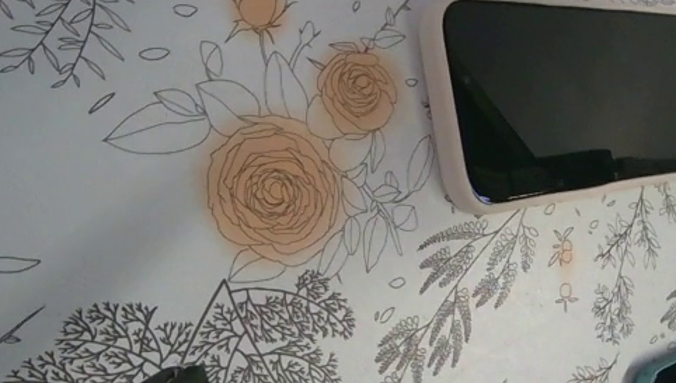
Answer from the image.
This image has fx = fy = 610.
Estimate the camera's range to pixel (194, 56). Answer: About 0.173 meters.
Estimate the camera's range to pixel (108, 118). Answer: About 0.162 meters.
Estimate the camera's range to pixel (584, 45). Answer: About 0.222 meters.
